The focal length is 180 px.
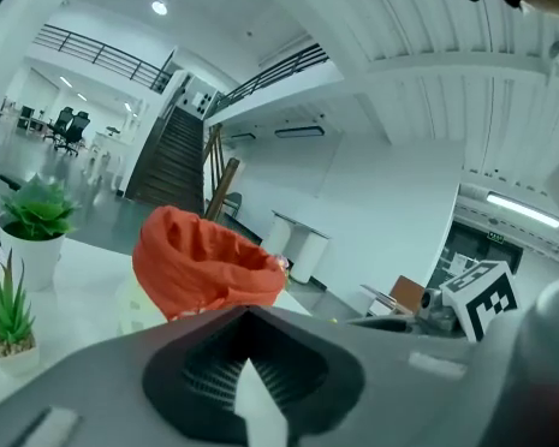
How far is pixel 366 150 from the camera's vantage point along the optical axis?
258.8 centimetres

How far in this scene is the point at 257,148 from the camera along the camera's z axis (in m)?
4.163

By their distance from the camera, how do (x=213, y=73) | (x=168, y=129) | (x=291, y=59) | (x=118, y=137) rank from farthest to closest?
(x=213, y=73)
(x=168, y=129)
(x=291, y=59)
(x=118, y=137)

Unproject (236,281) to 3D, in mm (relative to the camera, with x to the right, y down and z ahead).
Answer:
(-32, 46, 134)

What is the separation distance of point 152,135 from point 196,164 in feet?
5.235

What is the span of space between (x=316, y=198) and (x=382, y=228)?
1.102 metres

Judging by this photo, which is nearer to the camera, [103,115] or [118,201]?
[118,201]

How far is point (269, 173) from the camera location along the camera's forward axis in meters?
3.718

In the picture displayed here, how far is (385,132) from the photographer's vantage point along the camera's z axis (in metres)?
2.211

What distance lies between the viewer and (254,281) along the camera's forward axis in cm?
14.2

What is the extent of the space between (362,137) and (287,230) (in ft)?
6.176

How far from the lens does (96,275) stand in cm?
22.5

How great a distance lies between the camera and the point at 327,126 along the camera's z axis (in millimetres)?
2922

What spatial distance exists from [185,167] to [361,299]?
12.109 ft

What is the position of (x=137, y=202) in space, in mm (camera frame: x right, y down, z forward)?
(-2034, -299, 2116)

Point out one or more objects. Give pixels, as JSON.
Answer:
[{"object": "container", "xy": [206, 261]}]

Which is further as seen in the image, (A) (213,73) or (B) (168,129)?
(A) (213,73)

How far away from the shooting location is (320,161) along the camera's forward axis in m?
3.036
